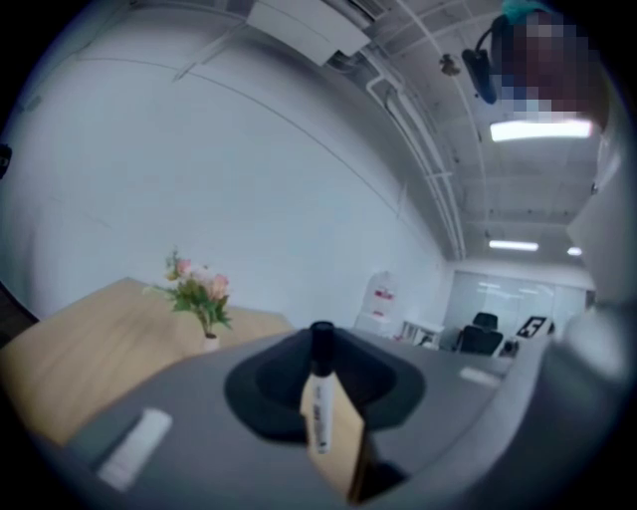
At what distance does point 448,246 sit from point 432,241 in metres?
1.542

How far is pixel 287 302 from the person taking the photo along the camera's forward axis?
1067mm

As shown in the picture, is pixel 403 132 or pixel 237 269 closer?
pixel 237 269

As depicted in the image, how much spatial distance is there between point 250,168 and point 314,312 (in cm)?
117.3

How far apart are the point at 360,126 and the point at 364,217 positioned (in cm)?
114.5

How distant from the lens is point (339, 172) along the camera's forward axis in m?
1.265

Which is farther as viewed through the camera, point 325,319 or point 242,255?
point 325,319

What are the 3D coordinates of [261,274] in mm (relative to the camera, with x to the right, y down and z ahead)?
(-385, 131, 947)

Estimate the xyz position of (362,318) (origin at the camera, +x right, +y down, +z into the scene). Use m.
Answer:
(0.453, 0.670, 1.475)

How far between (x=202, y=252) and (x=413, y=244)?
2.672m

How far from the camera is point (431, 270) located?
9.602 ft

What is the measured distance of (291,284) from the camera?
107.6 centimetres

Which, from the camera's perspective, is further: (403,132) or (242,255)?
(403,132)

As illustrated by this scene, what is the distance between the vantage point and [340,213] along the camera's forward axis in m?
1.300

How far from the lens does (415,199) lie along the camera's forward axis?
224.0 cm

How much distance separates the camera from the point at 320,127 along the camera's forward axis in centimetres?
111.7

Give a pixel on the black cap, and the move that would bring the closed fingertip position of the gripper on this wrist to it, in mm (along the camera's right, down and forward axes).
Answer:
(321, 335), offset (-6, 5, -9)

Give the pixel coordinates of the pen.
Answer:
[319, 404]

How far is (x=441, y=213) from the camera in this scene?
2.229 meters
